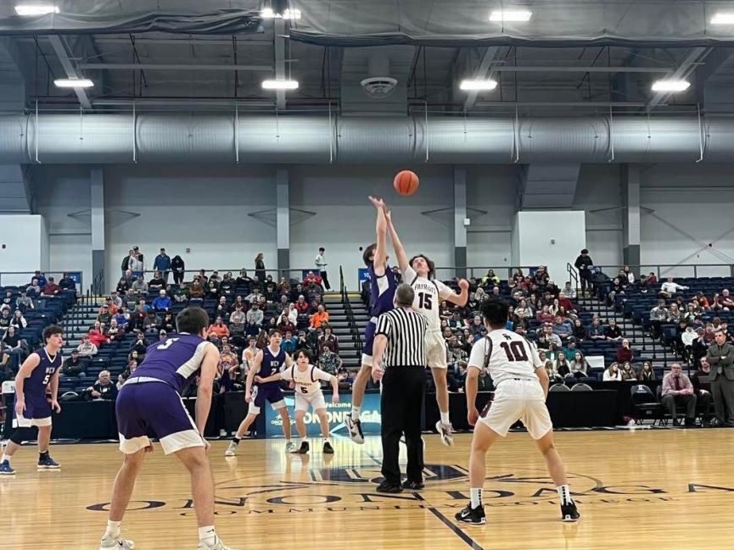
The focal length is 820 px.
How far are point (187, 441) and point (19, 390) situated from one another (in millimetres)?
6692

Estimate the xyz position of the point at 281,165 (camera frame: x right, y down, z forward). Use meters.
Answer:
(-3.17, -4.06, 30.34)

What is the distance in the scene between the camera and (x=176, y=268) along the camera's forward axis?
2870 cm

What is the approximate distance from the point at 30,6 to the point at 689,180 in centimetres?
2425

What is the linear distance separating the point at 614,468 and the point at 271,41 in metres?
21.7

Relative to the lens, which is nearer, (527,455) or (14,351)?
(527,455)

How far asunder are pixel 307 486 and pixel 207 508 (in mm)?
3842

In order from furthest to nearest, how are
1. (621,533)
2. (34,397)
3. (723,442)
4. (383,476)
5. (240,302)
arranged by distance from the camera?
(240,302) → (723,442) → (34,397) → (383,476) → (621,533)

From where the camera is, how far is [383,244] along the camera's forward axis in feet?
26.9

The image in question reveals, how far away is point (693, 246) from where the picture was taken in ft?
105

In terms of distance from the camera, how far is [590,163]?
31.2m

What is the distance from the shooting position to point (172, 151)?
27.2 metres

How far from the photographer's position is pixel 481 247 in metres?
31.6

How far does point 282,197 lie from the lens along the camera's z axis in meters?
30.2

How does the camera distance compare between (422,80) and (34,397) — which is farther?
(422,80)

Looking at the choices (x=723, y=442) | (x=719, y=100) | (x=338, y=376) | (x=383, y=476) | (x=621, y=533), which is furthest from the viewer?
(x=719, y=100)

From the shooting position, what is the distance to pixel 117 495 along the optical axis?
5904 mm

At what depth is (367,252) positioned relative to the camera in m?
9.16

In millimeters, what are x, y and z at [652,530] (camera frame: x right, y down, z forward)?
(2250, 2015, 6389)

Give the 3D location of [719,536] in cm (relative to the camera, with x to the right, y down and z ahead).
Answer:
(267, 198, 612)

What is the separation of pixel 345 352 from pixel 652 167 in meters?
15.9

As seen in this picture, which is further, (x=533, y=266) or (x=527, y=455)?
(x=533, y=266)

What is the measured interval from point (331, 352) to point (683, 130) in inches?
629
